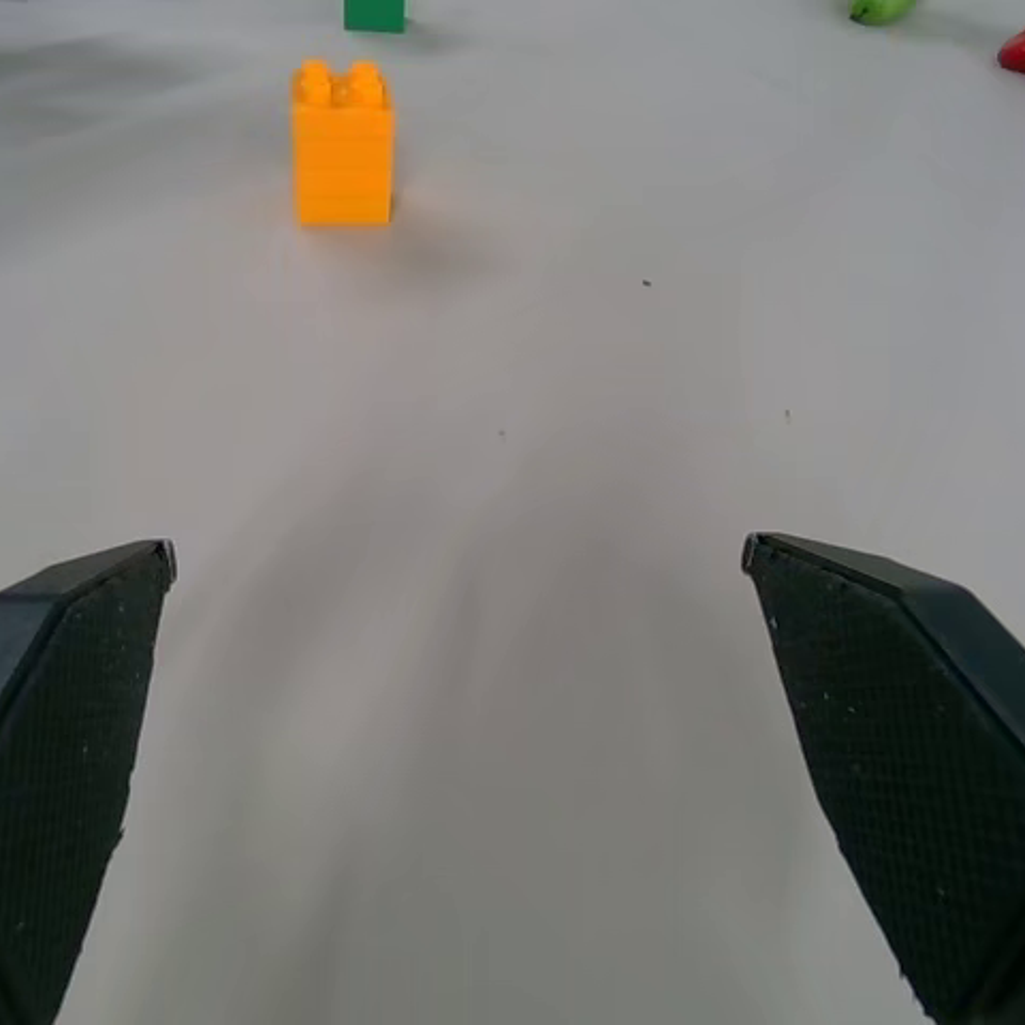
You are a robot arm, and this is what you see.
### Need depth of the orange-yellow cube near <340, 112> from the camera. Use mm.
About 252 millimeters.

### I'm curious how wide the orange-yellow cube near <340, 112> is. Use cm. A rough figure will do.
Close to 3 centimeters.

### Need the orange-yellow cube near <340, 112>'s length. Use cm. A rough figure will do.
It comes to about 5 centimeters.

